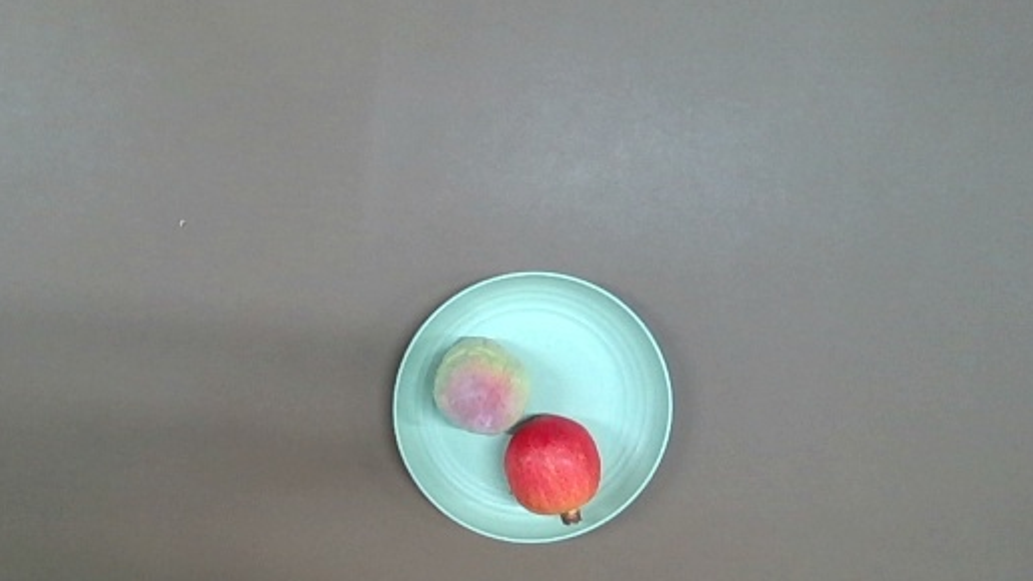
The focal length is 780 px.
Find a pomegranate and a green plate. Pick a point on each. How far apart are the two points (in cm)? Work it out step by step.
Pomegranate: at (551, 457), depth ≈ 59.6 cm
Green plate: at (595, 361), depth ≈ 63.9 cm
Offset across the image ≈ 8.6 cm
Depth offset = 63.9 - 59.6 = 4.3 cm
Straight-line distance = √(offset across the image² + depth offset²) = √(8.6² + 4.3²) = 9.6 cm
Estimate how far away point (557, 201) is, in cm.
62.0
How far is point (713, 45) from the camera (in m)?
0.590
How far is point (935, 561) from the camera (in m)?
0.654
